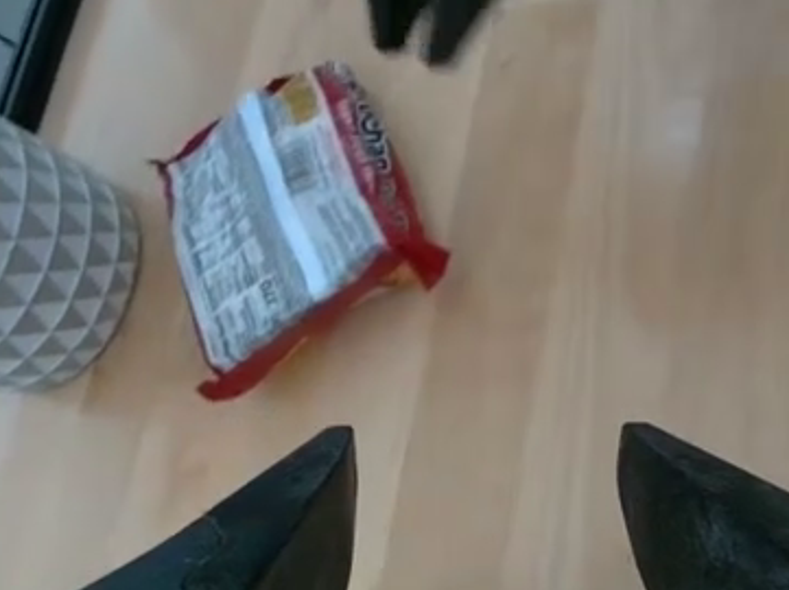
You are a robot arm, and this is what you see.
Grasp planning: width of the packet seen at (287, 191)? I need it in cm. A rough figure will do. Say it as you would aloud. Ten centimetres
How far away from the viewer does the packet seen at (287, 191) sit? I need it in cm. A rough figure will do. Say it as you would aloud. Twenty-nine centimetres
